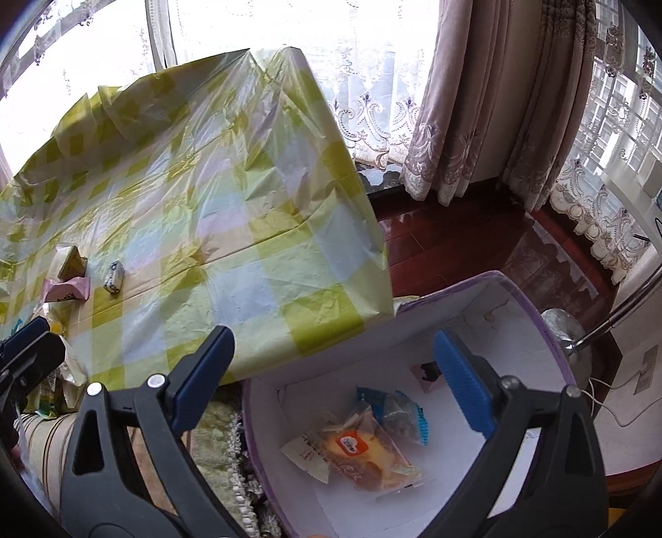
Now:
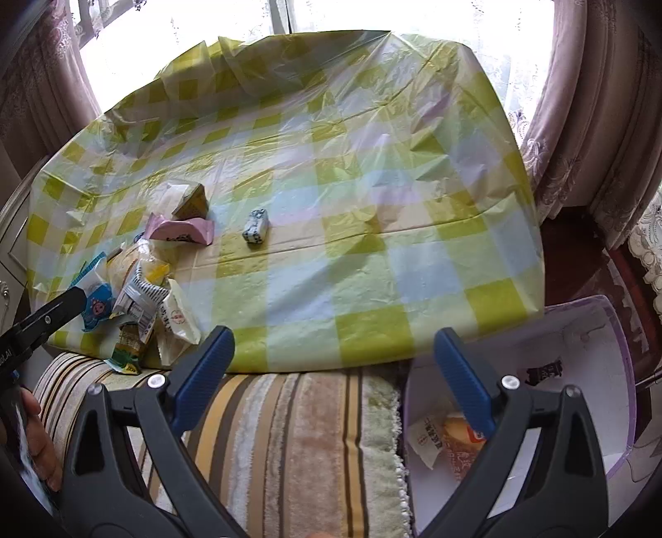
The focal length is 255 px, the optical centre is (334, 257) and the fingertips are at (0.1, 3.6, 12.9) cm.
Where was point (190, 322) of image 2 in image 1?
[73, 369]
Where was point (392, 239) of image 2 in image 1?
[213, 268]
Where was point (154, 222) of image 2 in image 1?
[47, 286]
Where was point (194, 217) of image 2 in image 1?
[74, 276]
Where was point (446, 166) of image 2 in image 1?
[273, 178]
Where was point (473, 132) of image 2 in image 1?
[295, 136]
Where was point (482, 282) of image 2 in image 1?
[302, 295]
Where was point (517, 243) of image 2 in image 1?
[342, 243]
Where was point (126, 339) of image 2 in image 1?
[44, 390]
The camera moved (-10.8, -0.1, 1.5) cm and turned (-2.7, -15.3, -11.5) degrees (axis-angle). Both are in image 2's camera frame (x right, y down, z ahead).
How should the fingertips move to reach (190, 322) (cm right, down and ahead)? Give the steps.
Same point in image 1: (73, 369)
Lens distortion: too large to triangulate
Depth ≈ 18.1 cm
Right of the camera ≈ -11.9 cm
Down from the camera ≈ 5.3 cm
Offset = (right, down, depth) - fingertips = (-11.9, 5.3, 18.1) - (0.1, 3.6, 12.9) = (-12.0, 1.7, 5.2) cm
Between the fingers? no
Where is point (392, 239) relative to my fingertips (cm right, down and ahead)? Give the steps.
Same point in image 1: (213, 268)
Lens distortion: too large to triangulate
Depth ≈ 23.8 cm
Right of the camera ≈ 5.6 cm
Down from the camera ≈ -1.7 cm
Offset = (right, down, depth) - fingertips = (5.6, -1.7, 23.8) - (0.1, 3.6, 12.9) = (5.5, -5.3, 10.9) cm
Between the fingers? no
